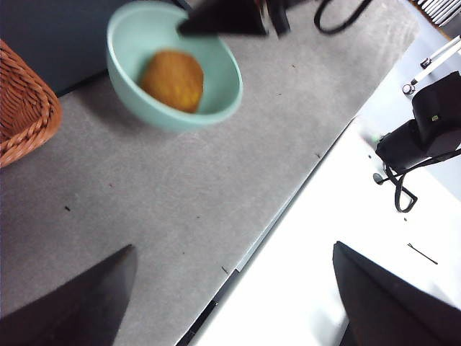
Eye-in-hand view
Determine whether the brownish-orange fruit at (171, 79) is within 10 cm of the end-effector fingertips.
No
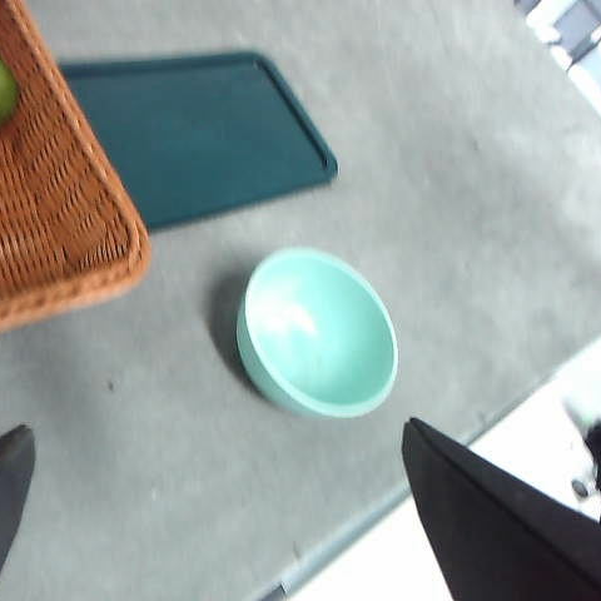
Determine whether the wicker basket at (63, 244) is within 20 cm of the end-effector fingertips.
No
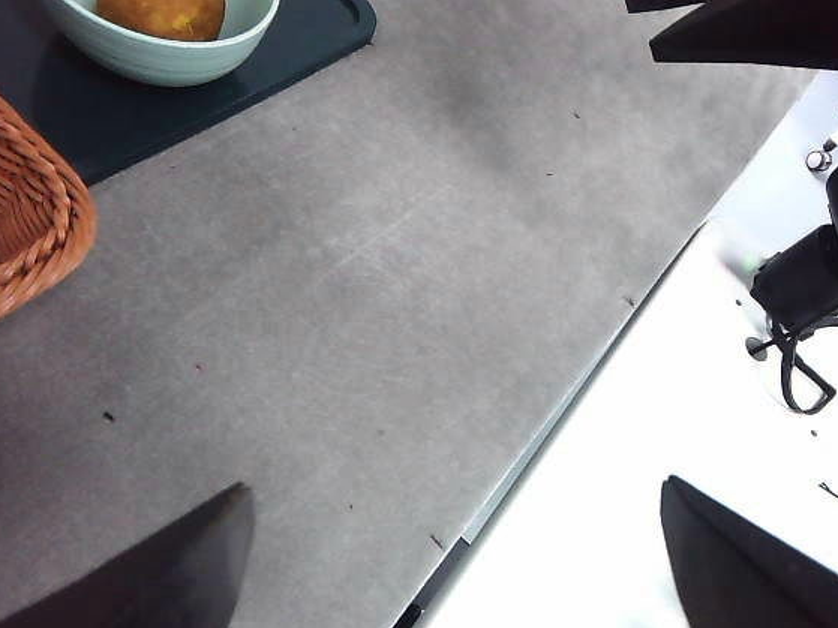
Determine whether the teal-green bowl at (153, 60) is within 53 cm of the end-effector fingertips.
Yes
